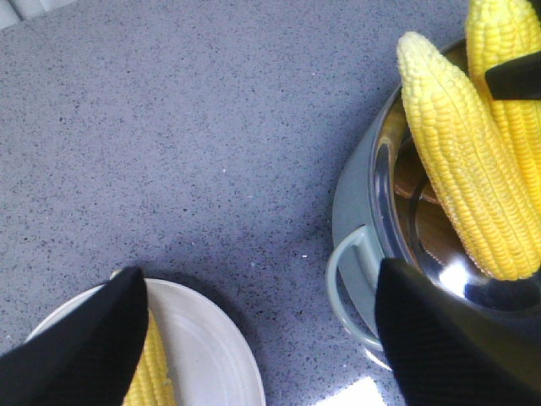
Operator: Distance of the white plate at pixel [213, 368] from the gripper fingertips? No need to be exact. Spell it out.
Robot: Twenty-five centimetres
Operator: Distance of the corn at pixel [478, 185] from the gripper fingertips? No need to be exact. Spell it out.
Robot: Nineteen centimetres
